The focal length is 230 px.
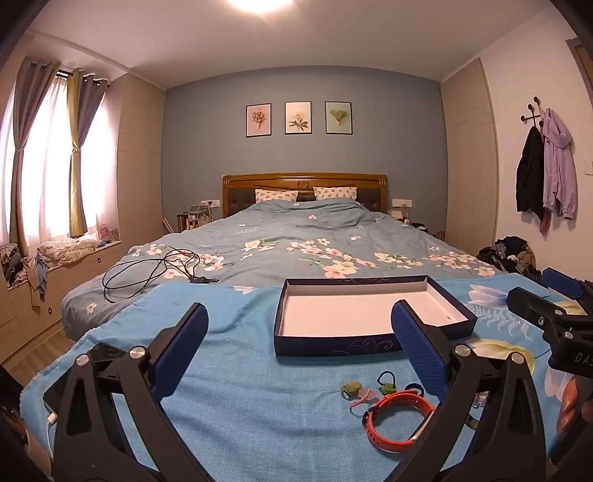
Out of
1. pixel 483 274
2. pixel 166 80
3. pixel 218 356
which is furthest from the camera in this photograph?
pixel 166 80

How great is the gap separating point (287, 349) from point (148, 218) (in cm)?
279.4

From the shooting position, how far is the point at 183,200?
2.58 m

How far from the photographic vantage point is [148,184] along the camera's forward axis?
2292mm

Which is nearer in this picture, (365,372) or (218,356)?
(365,372)

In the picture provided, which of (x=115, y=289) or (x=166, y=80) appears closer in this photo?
(x=115, y=289)

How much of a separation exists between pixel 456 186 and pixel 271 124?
88.34 inches

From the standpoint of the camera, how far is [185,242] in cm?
114.6

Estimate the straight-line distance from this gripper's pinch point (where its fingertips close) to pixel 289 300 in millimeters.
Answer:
291

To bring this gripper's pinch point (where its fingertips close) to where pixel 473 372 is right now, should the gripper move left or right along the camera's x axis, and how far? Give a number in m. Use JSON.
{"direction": "right", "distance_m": 0.055}

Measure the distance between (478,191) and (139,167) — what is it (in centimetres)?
368.0

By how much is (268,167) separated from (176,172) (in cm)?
121.8

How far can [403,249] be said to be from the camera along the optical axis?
3.507ft

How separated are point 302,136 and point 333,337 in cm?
242.8

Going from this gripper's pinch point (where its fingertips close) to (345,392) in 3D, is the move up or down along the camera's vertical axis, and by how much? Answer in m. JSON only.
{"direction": "down", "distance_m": 0.125}

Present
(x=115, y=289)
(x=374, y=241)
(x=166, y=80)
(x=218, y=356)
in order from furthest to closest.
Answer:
(x=166, y=80) > (x=374, y=241) > (x=115, y=289) > (x=218, y=356)

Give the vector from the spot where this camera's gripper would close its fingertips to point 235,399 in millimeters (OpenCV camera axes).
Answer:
(-64, 127, 52)

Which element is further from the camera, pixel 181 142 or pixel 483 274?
pixel 181 142

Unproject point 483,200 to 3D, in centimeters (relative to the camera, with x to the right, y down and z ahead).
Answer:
(180.1, -37.7, 167.2)

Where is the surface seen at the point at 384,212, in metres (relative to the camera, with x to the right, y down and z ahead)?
(0.928, -0.286, 2.354)

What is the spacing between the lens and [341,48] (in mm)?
1717

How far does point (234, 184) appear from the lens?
2.42 m

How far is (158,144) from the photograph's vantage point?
2353mm

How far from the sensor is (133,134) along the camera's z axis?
1865 mm

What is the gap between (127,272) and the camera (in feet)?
2.31

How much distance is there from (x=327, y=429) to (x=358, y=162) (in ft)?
8.23

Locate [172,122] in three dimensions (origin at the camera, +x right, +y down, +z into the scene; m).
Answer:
(-1.648, -1.515, 2.369)
